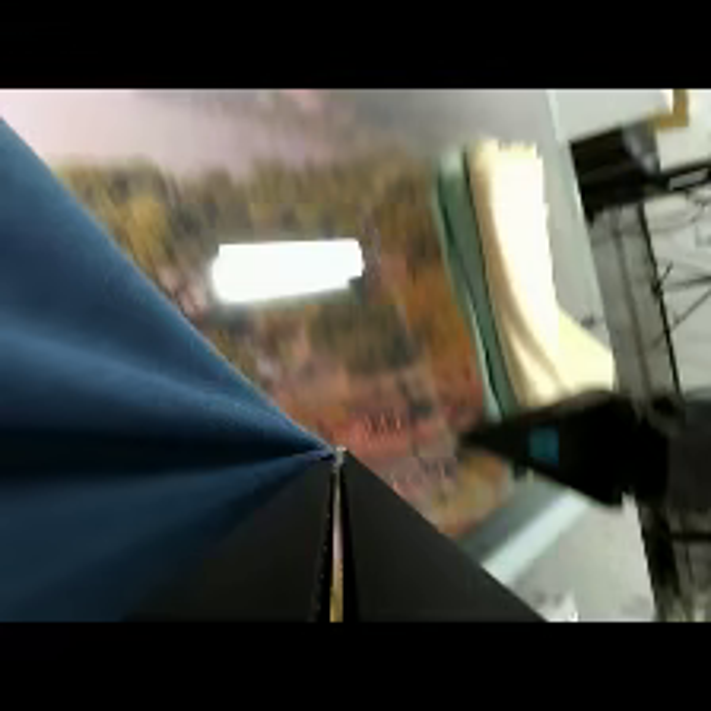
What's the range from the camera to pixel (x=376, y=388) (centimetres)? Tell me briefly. The z-distance from the camera to pixel (x=376, y=388) is 54.6 centimeters.
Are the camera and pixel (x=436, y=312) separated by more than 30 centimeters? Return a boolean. True
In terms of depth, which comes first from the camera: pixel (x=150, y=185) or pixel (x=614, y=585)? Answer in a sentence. Of pixel (x=150, y=185) and pixel (x=614, y=585), the camera is closer to pixel (x=150, y=185).
